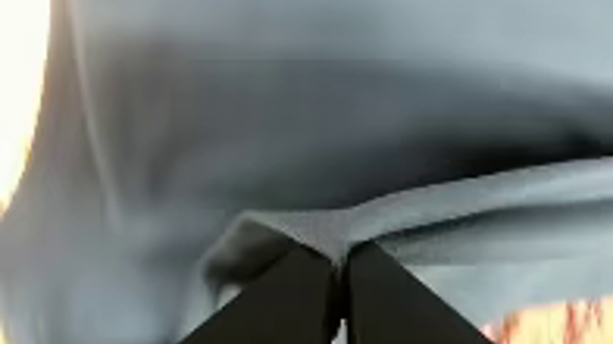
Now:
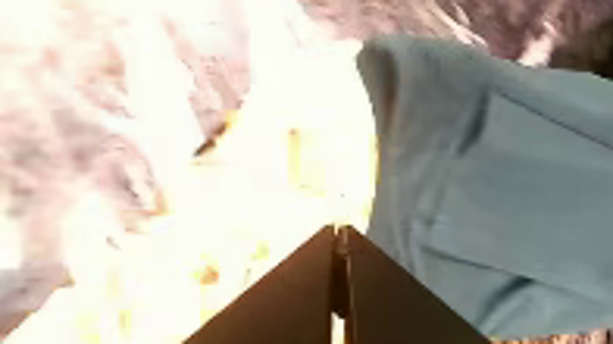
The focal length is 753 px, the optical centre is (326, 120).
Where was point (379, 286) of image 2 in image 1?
on the gripper
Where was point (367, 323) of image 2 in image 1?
on the gripper
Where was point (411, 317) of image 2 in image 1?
on the gripper
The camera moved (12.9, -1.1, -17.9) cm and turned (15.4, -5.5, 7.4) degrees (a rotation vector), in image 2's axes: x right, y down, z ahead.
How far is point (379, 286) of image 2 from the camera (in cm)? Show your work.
Same point in image 1: it moves with the camera, so can't triangulate
Estimated depth ≈ 12.6 cm
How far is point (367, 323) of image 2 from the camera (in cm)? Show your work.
Same point in image 1: it moves with the camera, so can't triangulate
Estimated depth ≈ 11.7 cm
